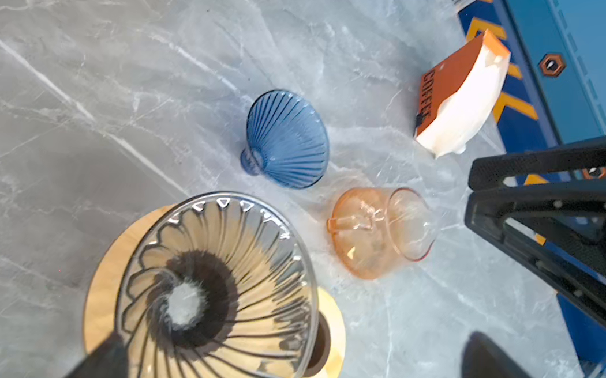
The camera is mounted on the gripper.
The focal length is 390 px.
The spot at pixel (100, 252) lies at roughly 33.7 cm from the camera.
Between the spot at pixel (258, 162) and the spot at pixel (74, 144), the distance is 17.8 cm.
The distance from the camera to the spot at pixel (303, 151) comes out to 41.4 cm.
The spot at pixel (303, 151) and the spot at pixel (356, 173) are 13.3 cm apart.
The vector from the spot at pixel (209, 167) to the spot at pixel (100, 252) has a length of 12.4 cm.
The camera sees the spot at pixel (356, 173) at a depth of 52.6 cm.
The z-distance from the camera to the spot at pixel (258, 162) is 43.2 cm.
